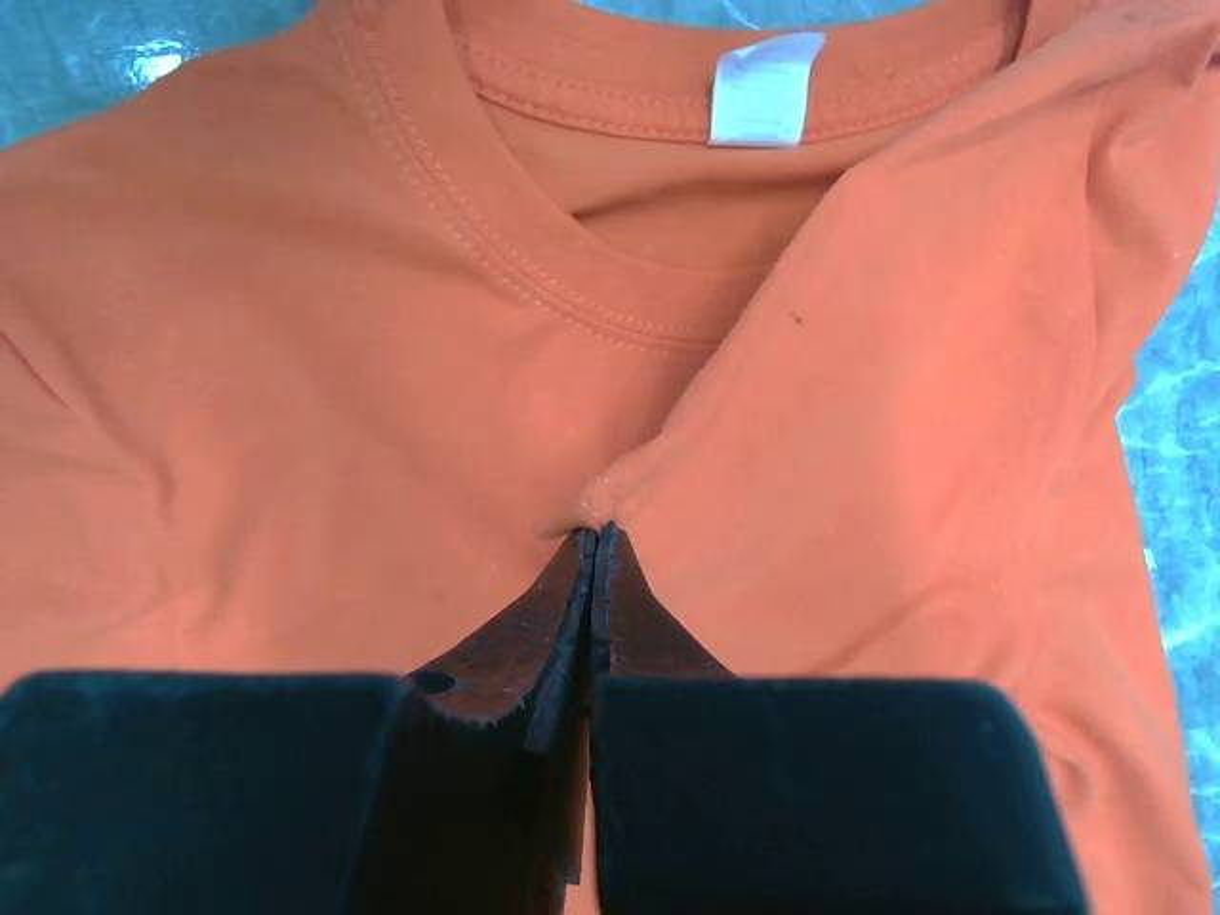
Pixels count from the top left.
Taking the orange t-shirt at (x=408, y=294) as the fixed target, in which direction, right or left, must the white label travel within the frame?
left

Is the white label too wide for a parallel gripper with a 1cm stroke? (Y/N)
Y

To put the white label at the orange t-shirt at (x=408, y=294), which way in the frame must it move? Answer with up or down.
down

